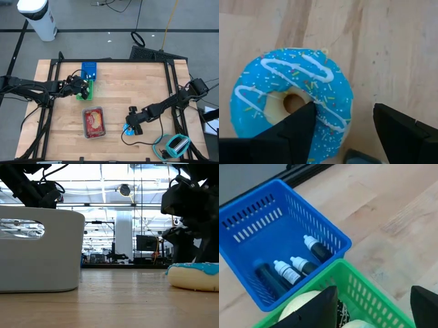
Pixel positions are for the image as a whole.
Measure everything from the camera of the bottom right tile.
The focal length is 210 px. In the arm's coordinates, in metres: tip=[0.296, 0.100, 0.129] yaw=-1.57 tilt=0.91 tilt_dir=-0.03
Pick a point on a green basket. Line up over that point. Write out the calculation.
Green basket: pixel (386, 312)
Where the gripper would land: (364, 325)
Offset right in the image ≈ 0.024 m
Offset up in the image ≈ 0.019 m
Image right, in the arm's axes = (cos(yaw), sin(yaw)) = (cos(-1.57), sin(-1.57)) = (0.001, -1.000)
Image up, in the arm's axes = (-sin(yaw), cos(yaw)) = (1.000, 0.001)
Move = offset right · image right + offset up · image up = 0.024 · (0.001, -1.000) + 0.019 · (1.000, 0.001) = (0.019, -0.024) m
Goal = tip + move = (0.296, 0.100) + (0.019, -0.024) = (0.315, 0.076) m
Distance to move = √(0.019² + (-0.024)²) = 0.031 m
Lined up to begin with (within 0.02 m)? 0.031 ≥ 0.02, so no
